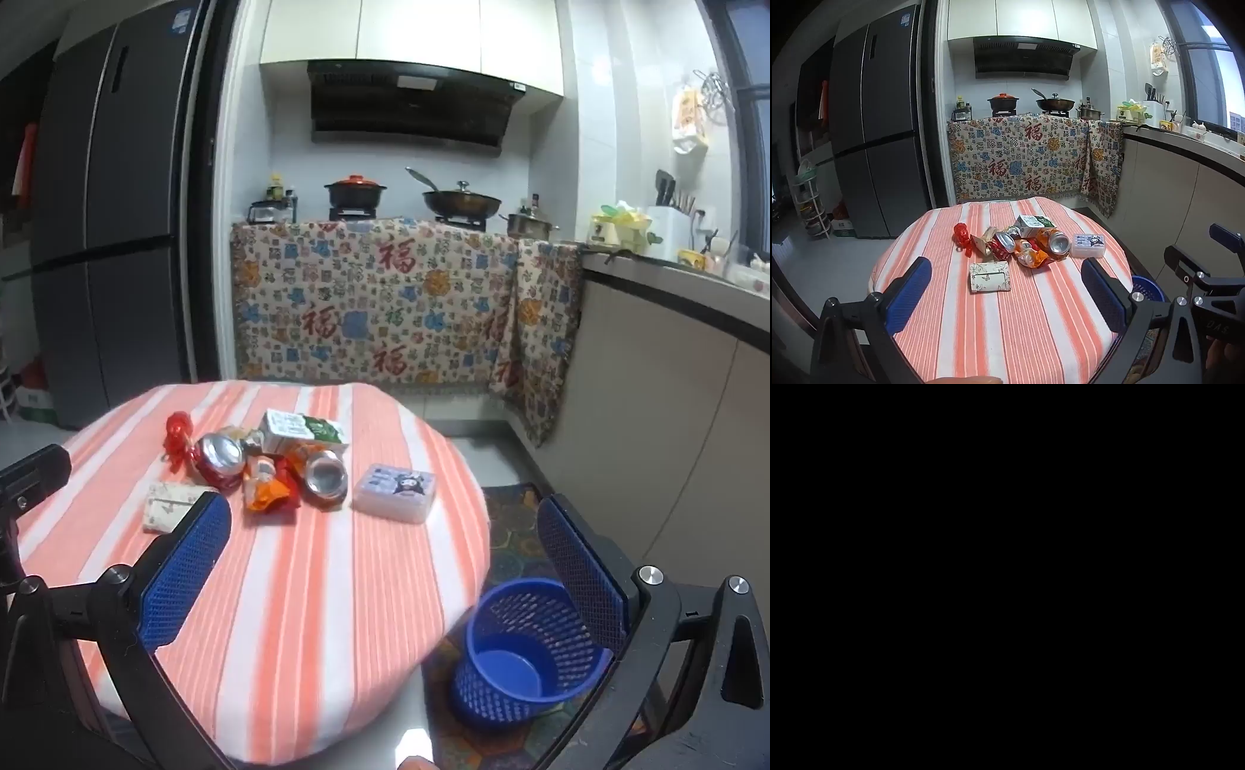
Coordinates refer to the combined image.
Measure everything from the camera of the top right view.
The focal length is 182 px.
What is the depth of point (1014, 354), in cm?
21.7
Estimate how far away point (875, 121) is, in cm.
91.2
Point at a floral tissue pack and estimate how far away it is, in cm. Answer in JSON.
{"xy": [990, 277], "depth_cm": 34.8}
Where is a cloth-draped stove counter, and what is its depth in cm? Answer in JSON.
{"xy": [1032, 156], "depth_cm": 117.8}
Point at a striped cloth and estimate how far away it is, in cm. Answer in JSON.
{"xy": [1008, 319], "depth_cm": 28.2}
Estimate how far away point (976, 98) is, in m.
1.48
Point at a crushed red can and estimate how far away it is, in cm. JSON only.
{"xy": [1004, 242], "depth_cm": 38.6}
